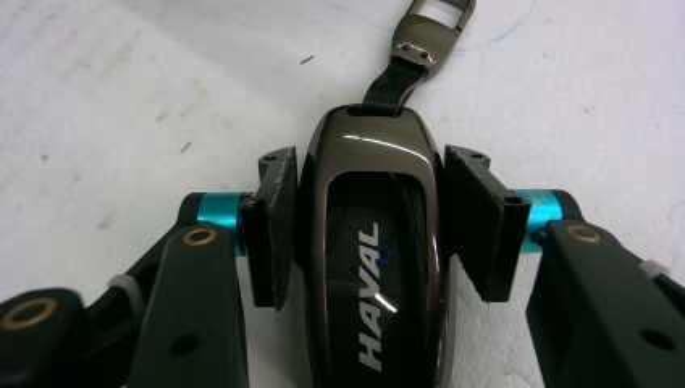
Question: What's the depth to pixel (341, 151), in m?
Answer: Roughly 0.089 m.

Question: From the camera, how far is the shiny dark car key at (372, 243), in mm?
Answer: I'd say 85 mm.

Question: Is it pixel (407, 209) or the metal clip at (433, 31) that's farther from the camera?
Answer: I think the metal clip at (433, 31).

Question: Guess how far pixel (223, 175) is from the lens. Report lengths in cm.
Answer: Looks like 11.0 cm.

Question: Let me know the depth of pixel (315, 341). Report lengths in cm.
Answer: 7.9 cm or so.

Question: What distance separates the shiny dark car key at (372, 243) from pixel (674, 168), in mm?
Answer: 107 mm

